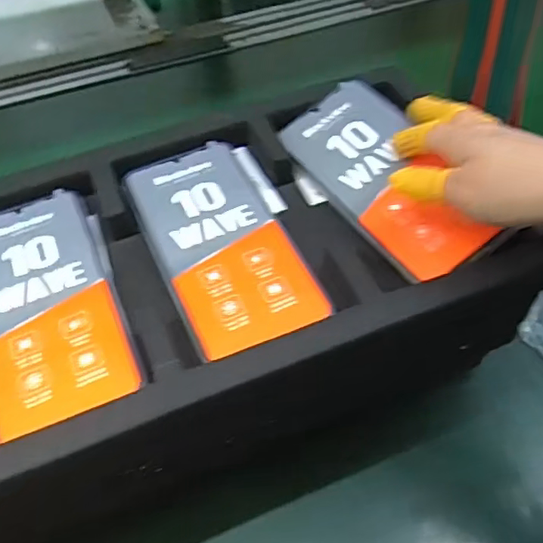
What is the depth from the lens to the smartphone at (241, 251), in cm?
36.3
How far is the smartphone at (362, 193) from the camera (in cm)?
37.8
